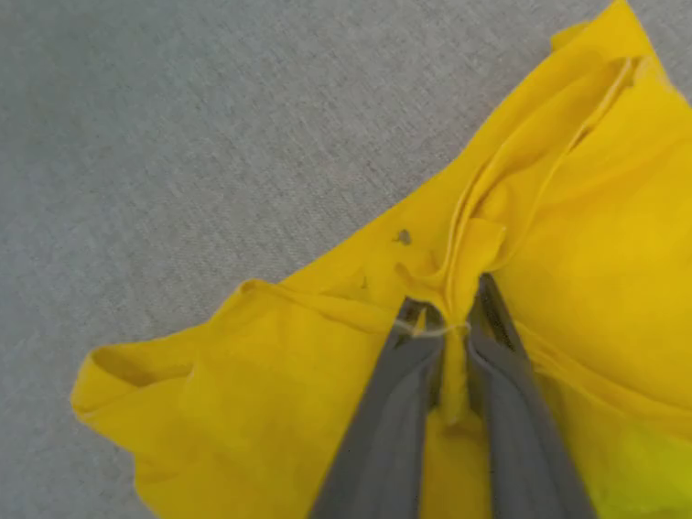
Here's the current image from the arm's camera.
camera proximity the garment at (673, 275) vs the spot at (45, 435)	the garment at (673, 275)
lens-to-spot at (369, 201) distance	0.131 metres
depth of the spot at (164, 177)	0.150 metres
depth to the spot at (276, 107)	0.145 metres
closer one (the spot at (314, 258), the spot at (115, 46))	the spot at (314, 258)
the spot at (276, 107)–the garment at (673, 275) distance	0.121 metres
